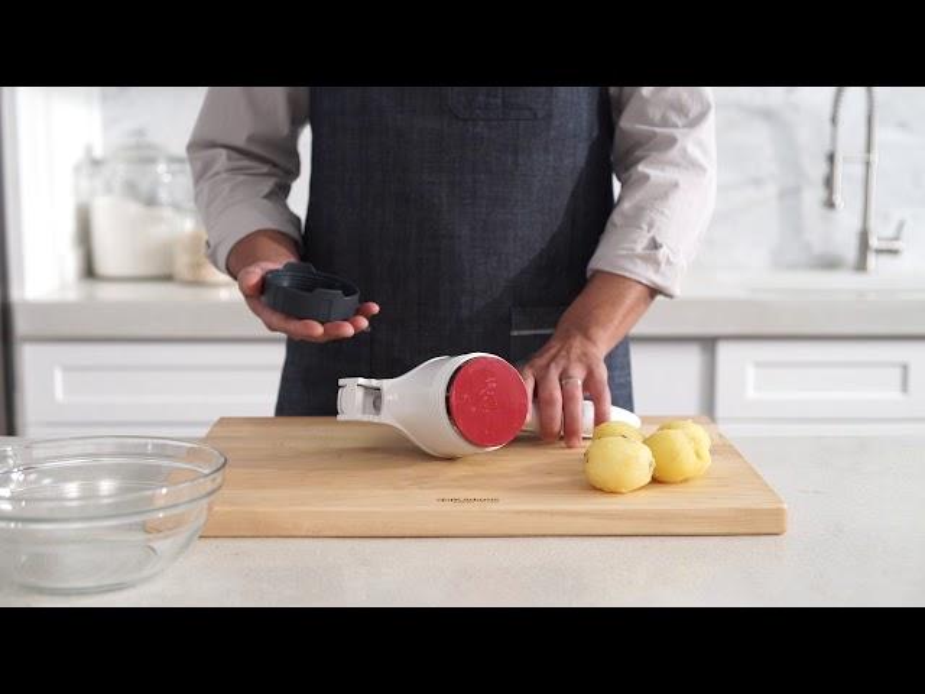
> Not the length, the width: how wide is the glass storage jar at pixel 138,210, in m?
0.16 meters
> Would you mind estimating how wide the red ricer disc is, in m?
0.08 meters
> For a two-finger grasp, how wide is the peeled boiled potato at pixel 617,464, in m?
0.06 meters
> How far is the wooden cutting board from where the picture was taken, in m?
1.67 meters
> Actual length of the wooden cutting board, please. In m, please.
0.48 meters
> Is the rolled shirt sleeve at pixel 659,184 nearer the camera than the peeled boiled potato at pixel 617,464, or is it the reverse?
the peeled boiled potato
